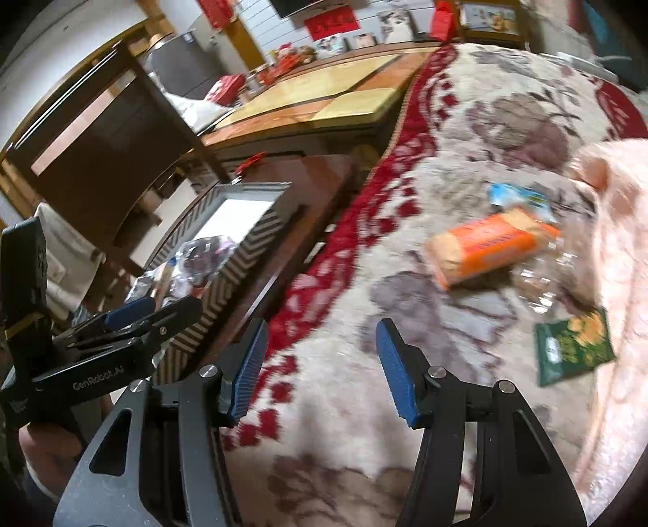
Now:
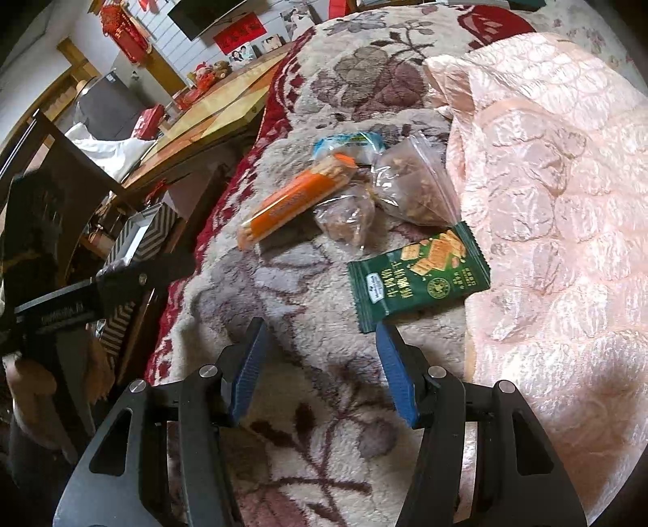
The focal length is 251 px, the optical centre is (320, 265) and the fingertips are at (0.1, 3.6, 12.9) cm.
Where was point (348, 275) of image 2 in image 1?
[532, 334]
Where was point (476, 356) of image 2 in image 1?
[599, 410]
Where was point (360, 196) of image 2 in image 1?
[551, 265]
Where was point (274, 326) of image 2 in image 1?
[476, 375]
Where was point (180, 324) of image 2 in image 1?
[319, 345]
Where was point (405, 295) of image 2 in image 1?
[572, 360]
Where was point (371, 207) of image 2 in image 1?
[558, 278]
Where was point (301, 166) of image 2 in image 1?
[473, 202]
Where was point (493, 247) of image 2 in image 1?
[628, 336]
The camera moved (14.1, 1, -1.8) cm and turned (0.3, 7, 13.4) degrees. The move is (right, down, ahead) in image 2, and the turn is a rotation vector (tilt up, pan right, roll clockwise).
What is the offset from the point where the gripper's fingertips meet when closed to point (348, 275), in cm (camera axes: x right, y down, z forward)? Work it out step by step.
Match in image 1: (532, 334)
Lens distortion: too large to triangulate
Depth by eye ~ 18.0 cm
Right of the camera = (x - centre x) * depth / focal length = (348 - 320) * 18.0 / 251 = 2.0 cm
Down from the camera = (y - centre y) * depth / focal length = (275 - 265) * 18.0 / 251 = 0.7 cm
From the fingertips = (right, down, depth) - fingertips = (2.0, 0.7, 18.0) - (0.1, 3.6, 12.9) = (1.9, -2.9, 5.1) cm
Would the fingertips close on that exact spot? no
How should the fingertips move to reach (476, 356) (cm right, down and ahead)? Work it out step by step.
Match in image 1: (599, 410)
Lens distortion: too large to triangulate
Depth by eye ~ 11.2 cm
Right of the camera ~ 8.6 cm
Down from the camera ~ 5.0 cm
From the fingertips = (right, down, depth) - fingertips = (8.6, 5.0, 11.2) - (0.1, 3.6, 12.9) = (8.5, 1.4, -1.7) cm
Would the fingertips close on that exact spot? no
